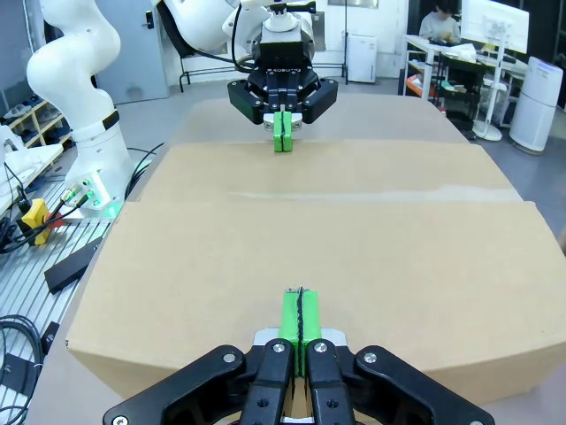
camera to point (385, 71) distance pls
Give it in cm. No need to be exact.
371

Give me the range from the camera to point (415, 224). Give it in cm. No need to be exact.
20

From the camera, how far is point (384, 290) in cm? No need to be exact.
16

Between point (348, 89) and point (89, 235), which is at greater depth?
point (348, 89)

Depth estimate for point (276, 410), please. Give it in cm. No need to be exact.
8

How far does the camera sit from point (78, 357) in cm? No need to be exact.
15

